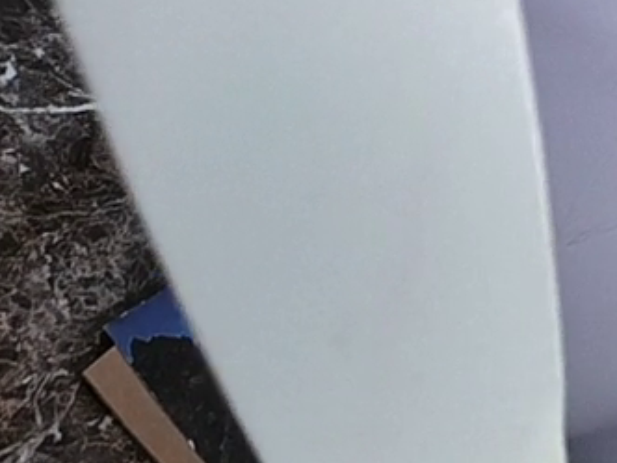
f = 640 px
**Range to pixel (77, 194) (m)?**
0.336 m

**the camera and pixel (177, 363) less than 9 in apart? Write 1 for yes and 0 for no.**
0

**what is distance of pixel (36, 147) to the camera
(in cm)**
32.9 cm

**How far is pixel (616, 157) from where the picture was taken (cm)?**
61.2 cm

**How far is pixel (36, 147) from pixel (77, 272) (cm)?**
7.8 cm

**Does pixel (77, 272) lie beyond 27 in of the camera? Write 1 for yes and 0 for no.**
0

